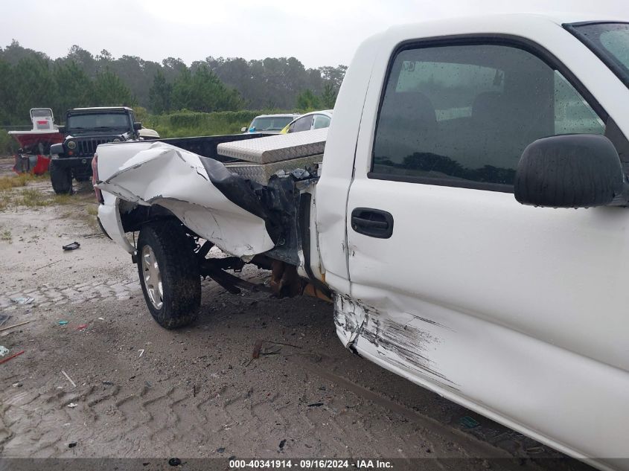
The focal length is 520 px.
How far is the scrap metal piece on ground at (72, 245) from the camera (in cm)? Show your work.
Opposite edges: (62, 249), (80, 243)
True span ≈ 24.6 cm
Span in pixels = √((80 − 62)² + (249 − 243)²) = 19 px
Distance = focal length × true span ÷ span in pixels = 520 × 24.6 ÷ 19 = 673.3 cm
